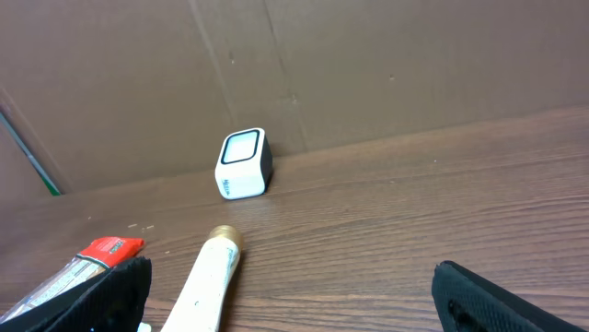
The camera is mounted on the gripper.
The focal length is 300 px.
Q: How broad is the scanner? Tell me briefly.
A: Somewhere near 0.110 m.
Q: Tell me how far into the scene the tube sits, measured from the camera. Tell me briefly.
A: Its depth is about 0.324 m.
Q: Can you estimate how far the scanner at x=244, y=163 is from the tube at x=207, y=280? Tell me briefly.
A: They're about 0.249 m apart.
